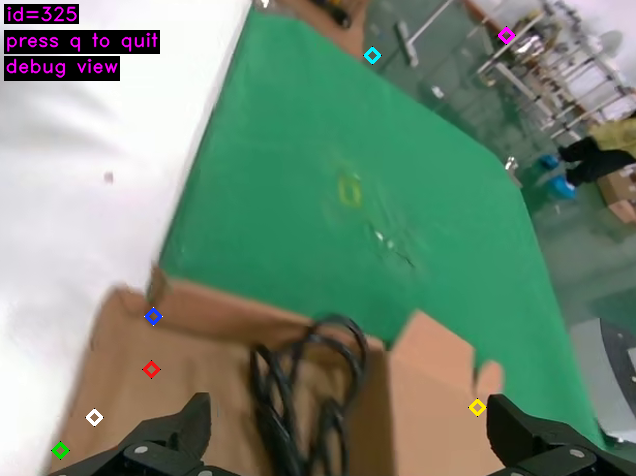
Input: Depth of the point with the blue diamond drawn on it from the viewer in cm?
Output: Approx. 27 centimetres
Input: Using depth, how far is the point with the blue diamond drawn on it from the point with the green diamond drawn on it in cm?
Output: Approx. 9 centimetres
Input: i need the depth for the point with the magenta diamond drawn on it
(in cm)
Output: Approx. 398 centimetres
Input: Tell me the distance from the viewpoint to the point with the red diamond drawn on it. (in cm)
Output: Approx. 26 centimetres
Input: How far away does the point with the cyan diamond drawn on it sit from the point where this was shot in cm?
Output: Approx. 267 centimetres
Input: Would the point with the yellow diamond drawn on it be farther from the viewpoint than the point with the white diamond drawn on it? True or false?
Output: True
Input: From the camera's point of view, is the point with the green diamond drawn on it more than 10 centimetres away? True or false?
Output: True
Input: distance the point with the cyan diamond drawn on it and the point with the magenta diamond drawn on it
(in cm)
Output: Approx. 215 centimetres
